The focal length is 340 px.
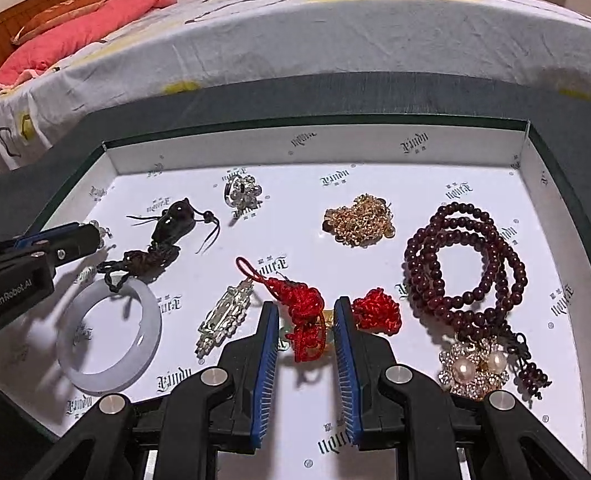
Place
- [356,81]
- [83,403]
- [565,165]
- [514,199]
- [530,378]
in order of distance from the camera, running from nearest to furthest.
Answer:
[530,378], [83,403], [514,199], [565,165], [356,81]

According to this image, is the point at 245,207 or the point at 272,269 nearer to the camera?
the point at 272,269

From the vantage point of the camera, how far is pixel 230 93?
0.402 m

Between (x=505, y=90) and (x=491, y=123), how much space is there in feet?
0.642

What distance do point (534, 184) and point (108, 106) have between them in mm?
654

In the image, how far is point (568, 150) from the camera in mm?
206

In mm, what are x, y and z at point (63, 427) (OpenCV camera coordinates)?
(-118, 97, 123)

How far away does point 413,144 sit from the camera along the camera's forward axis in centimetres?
20.0

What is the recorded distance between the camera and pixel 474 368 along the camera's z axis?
0.108 metres

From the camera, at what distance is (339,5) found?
1.157ft

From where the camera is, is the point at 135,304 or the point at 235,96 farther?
the point at 235,96

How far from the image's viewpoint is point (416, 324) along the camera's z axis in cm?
13.7

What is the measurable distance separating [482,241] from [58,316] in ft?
0.827

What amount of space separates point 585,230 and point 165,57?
1.865 ft

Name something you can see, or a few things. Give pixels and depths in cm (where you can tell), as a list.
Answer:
- red knotted cord [302,315]
- pearl brooch [474,362]: 10.9 cm

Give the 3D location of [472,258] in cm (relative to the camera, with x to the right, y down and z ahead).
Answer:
(8.8, 1.0, 15.2)

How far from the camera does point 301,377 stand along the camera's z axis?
0.132m

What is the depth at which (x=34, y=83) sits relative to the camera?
2.078 ft
